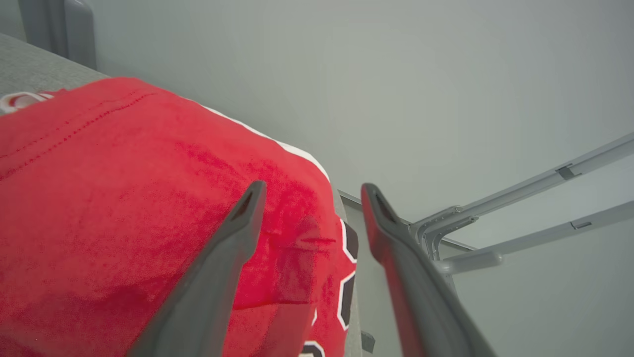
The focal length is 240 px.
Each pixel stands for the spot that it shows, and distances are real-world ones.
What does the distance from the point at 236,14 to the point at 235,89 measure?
14.2 centimetres

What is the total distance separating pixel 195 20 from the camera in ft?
1.245

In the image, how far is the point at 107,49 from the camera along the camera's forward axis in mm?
419

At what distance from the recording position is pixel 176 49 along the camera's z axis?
0.420 metres

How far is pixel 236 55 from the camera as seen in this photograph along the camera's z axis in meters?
0.427

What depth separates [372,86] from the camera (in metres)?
0.475

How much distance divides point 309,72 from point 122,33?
32.5 centimetres

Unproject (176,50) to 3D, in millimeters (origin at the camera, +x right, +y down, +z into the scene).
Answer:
(-245, -220, 422)

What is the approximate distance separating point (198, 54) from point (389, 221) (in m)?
0.474

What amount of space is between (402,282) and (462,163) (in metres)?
0.672

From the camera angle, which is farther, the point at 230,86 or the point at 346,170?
the point at 346,170

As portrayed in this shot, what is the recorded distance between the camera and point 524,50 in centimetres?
40.1

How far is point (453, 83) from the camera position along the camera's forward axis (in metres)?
0.467

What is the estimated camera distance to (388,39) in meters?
0.402

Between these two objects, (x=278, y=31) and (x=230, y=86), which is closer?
(x=278, y=31)

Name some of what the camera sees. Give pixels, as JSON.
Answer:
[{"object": "red garment", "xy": [123, 199]}]

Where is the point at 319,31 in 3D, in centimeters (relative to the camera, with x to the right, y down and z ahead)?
(0.7, -23.5, 39.3)

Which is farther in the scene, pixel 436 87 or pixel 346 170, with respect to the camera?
pixel 346 170
